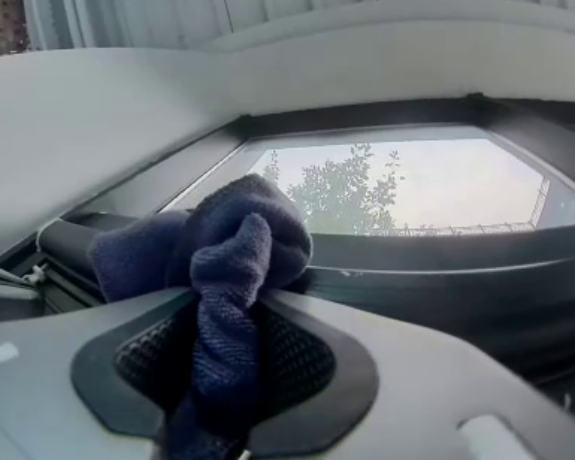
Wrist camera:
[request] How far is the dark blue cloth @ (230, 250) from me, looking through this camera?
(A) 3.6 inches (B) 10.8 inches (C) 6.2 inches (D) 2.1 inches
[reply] A
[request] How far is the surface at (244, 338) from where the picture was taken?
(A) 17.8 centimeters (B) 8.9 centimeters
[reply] B
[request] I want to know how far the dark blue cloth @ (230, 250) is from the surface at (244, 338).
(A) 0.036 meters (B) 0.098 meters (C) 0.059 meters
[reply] A
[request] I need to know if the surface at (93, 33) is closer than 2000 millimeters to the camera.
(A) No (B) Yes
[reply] B
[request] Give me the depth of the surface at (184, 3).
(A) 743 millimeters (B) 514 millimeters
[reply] A
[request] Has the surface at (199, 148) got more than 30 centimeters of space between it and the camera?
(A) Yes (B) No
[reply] A
